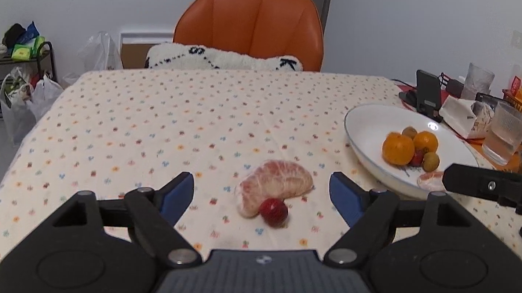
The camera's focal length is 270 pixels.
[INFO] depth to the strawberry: 0.219 m.
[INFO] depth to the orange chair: 0.863 m.
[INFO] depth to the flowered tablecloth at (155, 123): 0.339 m.
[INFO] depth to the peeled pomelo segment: 0.254 m.
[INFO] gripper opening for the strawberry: 0.023 m.
